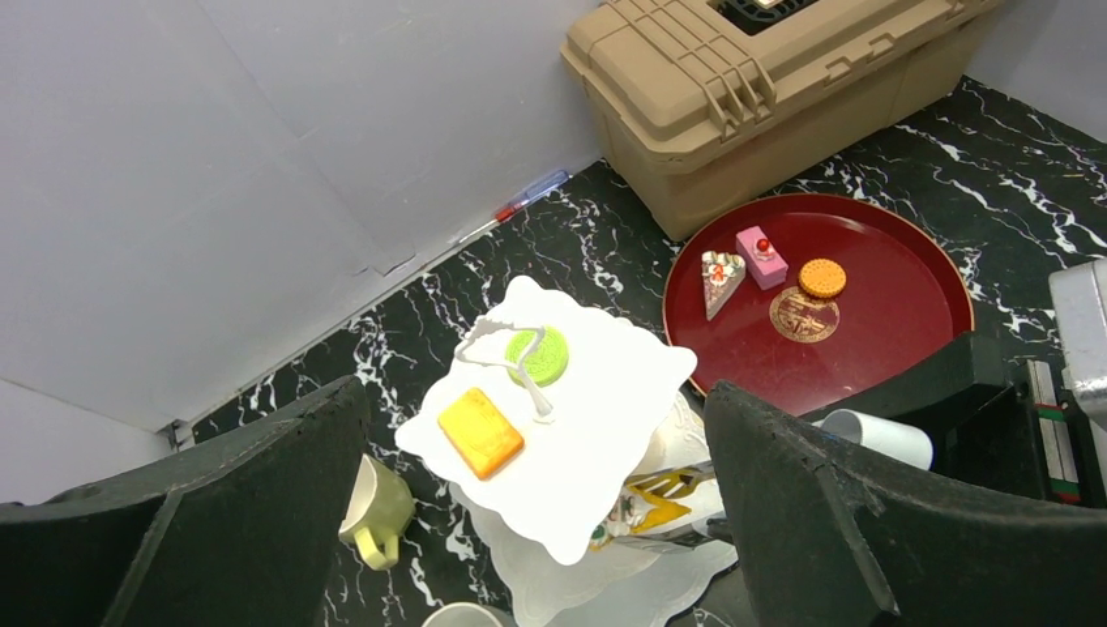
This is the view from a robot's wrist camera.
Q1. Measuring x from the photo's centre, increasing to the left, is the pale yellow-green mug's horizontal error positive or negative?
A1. positive

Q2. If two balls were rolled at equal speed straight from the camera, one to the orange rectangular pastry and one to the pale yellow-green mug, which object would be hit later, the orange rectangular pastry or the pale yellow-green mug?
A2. the pale yellow-green mug

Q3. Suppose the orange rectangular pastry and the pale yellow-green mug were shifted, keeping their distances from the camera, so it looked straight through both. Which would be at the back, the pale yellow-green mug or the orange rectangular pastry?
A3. the pale yellow-green mug

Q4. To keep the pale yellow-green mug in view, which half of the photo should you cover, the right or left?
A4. right

